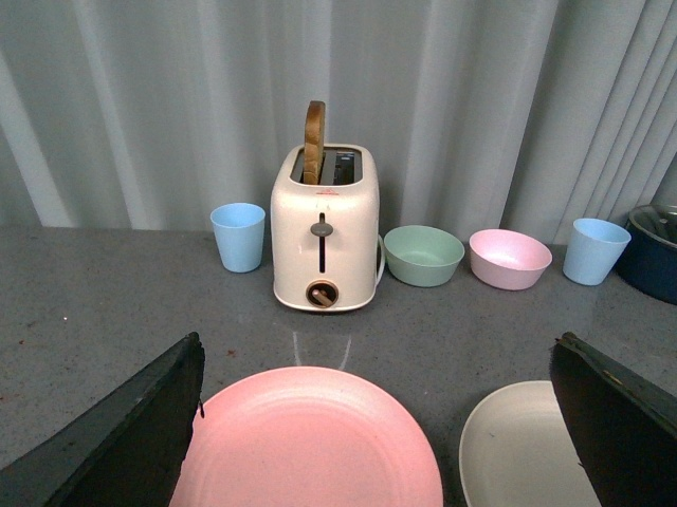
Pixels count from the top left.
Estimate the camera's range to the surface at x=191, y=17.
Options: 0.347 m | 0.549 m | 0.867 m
0.549 m
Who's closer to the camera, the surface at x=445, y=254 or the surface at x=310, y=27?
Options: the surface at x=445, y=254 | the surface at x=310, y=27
the surface at x=310, y=27
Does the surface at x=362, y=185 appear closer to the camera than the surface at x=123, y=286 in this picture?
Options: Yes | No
Yes
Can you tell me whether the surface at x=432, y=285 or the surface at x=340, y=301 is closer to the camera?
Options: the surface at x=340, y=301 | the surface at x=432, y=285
the surface at x=340, y=301
